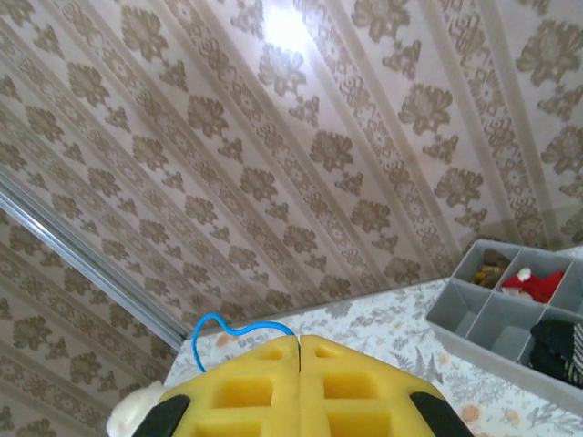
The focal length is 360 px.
[INFO] depth of the grey divided tray: 17.7 inches
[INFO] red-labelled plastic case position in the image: red-labelled plastic case not visible
[INFO] distant one of the spot at pixel (301, 204), the spot at pixel (113, 403): the spot at pixel (113, 403)
